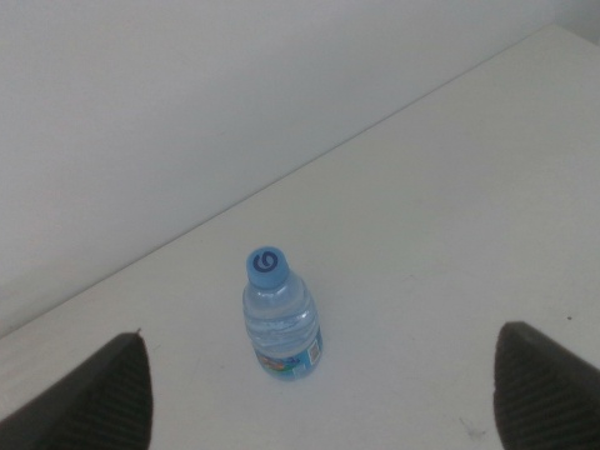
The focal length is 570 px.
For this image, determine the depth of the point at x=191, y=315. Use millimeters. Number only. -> 626
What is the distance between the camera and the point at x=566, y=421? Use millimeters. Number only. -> 90
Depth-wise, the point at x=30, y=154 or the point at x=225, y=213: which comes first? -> point at x=30, y=154
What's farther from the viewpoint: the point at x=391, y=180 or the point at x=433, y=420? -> point at x=391, y=180
